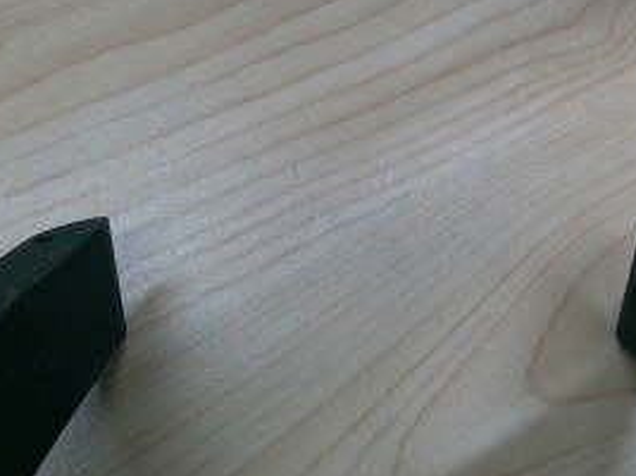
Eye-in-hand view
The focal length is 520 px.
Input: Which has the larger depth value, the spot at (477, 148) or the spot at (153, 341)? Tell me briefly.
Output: The spot at (477, 148) is further.
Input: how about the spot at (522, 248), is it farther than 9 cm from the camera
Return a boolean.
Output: true
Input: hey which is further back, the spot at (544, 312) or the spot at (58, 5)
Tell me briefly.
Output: The spot at (58, 5) is farther.
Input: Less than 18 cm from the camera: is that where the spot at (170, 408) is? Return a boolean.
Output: true
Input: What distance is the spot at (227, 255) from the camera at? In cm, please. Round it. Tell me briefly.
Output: Around 14 cm.
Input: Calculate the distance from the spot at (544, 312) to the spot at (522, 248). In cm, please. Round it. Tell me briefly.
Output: Close to 2 cm.
